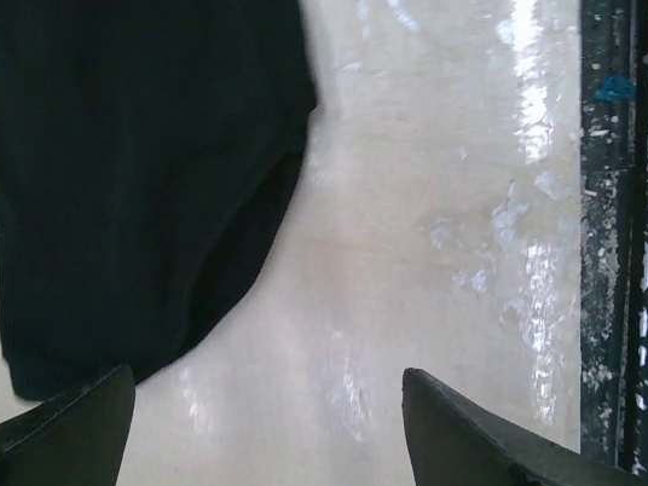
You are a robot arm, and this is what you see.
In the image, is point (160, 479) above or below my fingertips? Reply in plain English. Point (160, 479) appears below the fingertips in the image.
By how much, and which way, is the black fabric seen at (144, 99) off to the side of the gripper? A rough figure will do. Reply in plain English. The lateral shift required before the jaws line up with the black fabric seen at (144, 99) is 5 cm left.
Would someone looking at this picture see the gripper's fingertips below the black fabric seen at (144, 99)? Yes.
